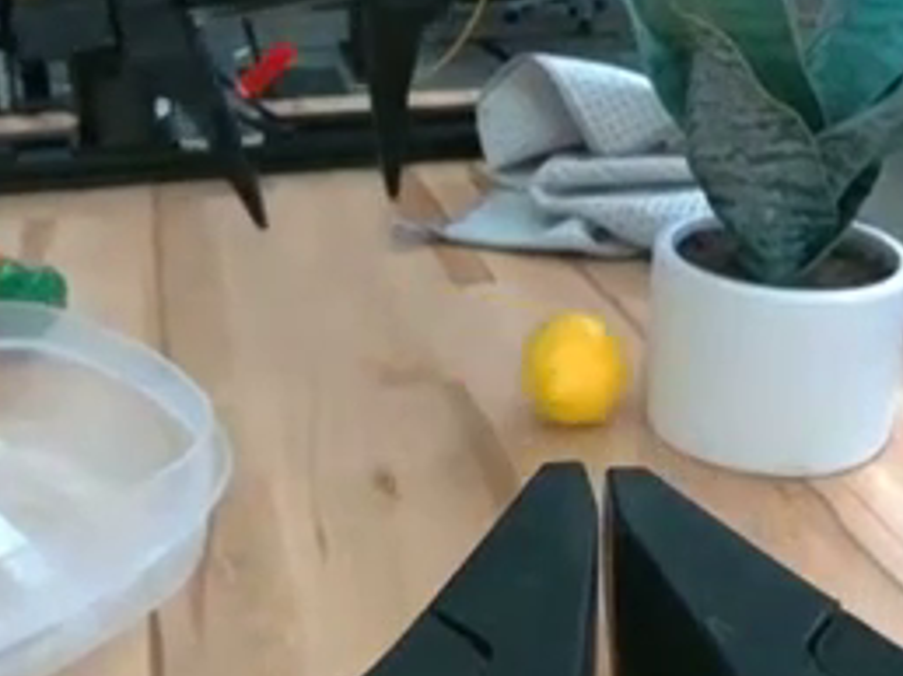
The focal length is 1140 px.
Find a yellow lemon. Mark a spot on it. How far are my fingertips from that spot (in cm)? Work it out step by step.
Where the fingertips would meet: at (626, 511), depth ≈ 10.9 cm
Yellow lemon: at (572, 369), depth ≈ 44.0 cm
Ahead = object depth - fingertip depth = 44.0 - 10.9 = 33.1 cm
Right of the fingertips ≈ 1.1 cm
Down from the fingertips ≈ 0.2 cm
Straight-line distance = √(ahead² + right² + down²) = √(33.1² + 1.1² + 0.2²) = 33.1 cm
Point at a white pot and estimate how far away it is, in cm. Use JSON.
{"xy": [775, 359], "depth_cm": 40.8}
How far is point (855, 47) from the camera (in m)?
0.393
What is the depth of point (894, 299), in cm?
40.7
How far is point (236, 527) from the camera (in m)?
0.390
